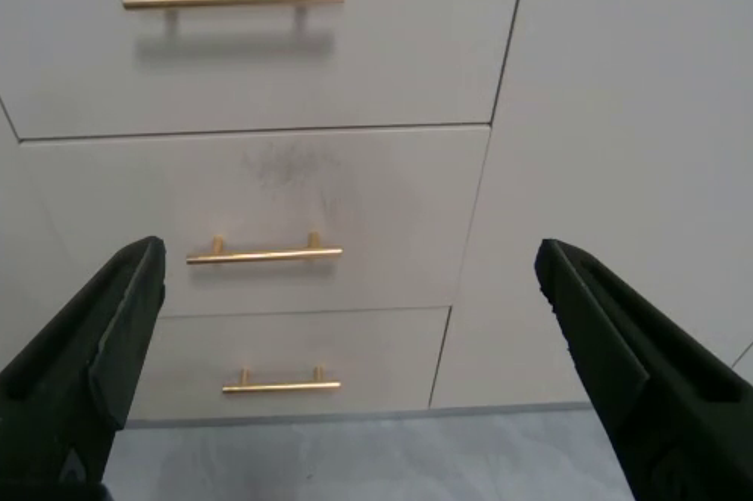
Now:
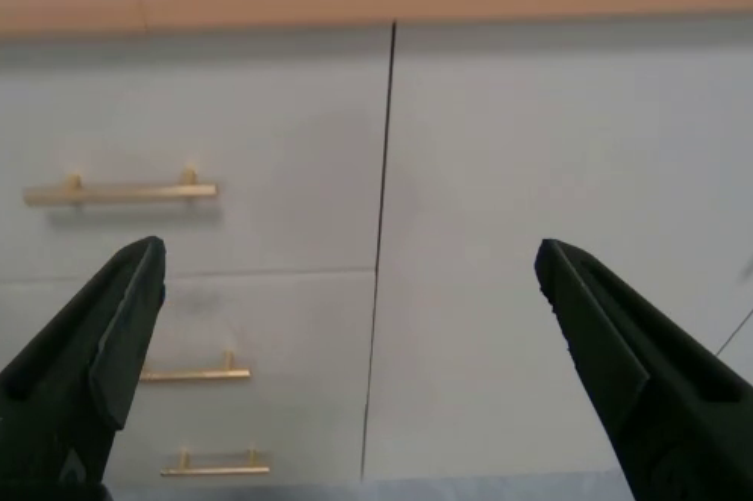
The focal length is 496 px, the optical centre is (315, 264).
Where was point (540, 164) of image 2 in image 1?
out of view
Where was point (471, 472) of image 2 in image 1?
[541, 403]
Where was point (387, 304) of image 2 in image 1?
[492, 173]
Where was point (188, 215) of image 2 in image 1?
[297, 44]
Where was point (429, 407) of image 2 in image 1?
[513, 315]
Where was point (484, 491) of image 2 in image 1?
[550, 426]
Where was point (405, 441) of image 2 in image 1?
[479, 359]
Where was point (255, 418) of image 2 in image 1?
[327, 326]
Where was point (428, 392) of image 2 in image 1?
[515, 294]
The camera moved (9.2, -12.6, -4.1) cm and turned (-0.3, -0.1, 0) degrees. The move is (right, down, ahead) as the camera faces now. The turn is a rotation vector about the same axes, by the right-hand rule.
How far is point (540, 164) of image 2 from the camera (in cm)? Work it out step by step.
Match in image 1: out of view, so can't triangulate
Estimated depth ≈ 38.1 cm
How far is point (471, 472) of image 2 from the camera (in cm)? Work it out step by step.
Match in image 1: (541, 403)
Lens distortion: small
Corrected for the turn = (541, 403) rotated by (0.3, 0.1, 0) degrees = (542, 400)
Disparity in y = 400 - 472 = -72 px
Pixels from centre = 400 - 264 = 136 px
Depth = (focal length × move down - pixels from centre × move ahead) / disparity = (496 × (-12.6) - 136 × (-4.1)) / (-72) = (-6249.6 - (-557.6)) / (-72) = -5692 / (-72) = 79.1 cm
